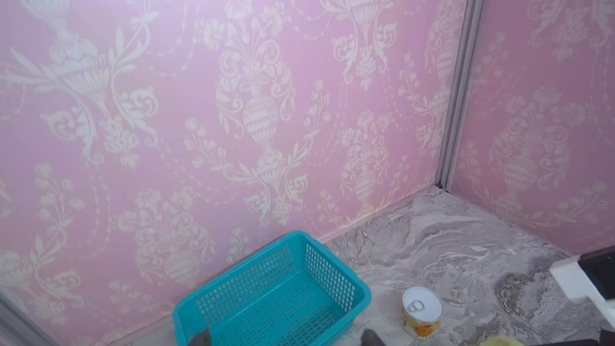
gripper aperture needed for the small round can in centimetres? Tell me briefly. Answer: Best guess: 7.7 cm.
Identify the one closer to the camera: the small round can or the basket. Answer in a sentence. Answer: The small round can is the nearer one.
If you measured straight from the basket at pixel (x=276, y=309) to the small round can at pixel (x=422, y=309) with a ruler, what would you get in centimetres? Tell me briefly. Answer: approx 31.8 cm
